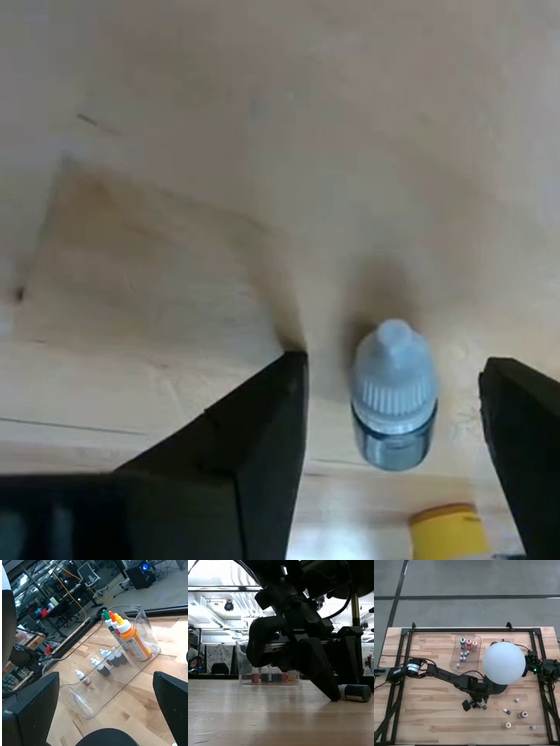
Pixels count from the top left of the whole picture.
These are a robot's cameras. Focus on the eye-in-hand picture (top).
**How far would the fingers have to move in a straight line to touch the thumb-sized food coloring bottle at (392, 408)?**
0.9 cm

